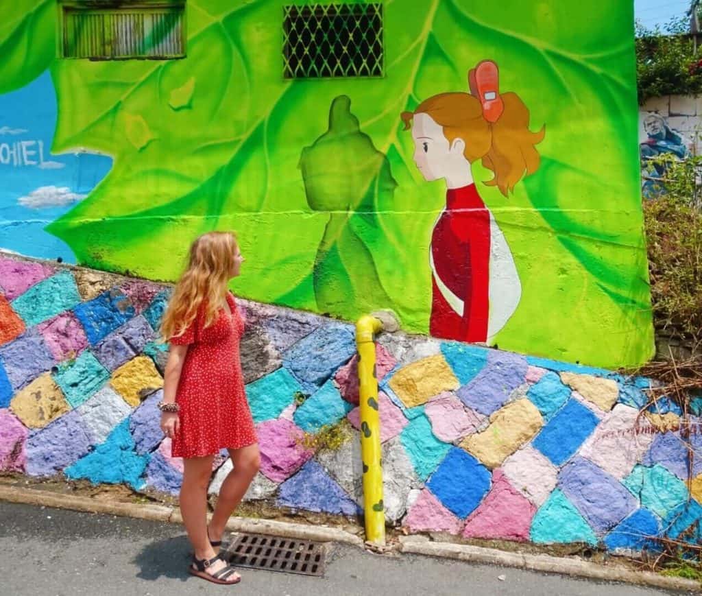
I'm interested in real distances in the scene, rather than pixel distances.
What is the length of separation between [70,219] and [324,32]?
2245 millimetres

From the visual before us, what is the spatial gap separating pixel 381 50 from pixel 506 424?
2682 millimetres

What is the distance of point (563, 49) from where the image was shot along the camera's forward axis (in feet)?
14.6

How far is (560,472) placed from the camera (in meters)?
4.00

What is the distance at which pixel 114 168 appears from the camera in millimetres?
4617

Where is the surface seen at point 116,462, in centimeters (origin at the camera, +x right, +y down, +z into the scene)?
(-151, 106, 416)

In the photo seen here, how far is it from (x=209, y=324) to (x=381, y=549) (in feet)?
5.63

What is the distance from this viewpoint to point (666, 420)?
4.03 meters

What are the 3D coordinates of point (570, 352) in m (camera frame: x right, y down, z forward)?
(1.47, 0.37, 4.32)

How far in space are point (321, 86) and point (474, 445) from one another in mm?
2642

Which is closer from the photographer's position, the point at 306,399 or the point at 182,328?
the point at 182,328

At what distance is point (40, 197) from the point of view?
466 cm

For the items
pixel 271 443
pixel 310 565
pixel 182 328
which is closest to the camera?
pixel 182 328

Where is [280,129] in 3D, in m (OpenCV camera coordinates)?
(-0.49, -1.18, 4.54)

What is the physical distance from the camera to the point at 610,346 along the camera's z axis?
4293mm

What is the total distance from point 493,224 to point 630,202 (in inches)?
36.8

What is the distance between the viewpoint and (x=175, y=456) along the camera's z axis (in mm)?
3041

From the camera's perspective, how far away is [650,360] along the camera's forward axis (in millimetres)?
4246

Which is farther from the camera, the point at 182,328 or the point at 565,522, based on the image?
the point at 565,522

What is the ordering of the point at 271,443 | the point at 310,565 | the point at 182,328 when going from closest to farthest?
the point at 182,328 < the point at 310,565 < the point at 271,443

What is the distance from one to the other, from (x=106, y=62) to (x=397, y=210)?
234cm

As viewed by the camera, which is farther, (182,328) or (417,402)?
(417,402)

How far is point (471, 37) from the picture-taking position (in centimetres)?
449
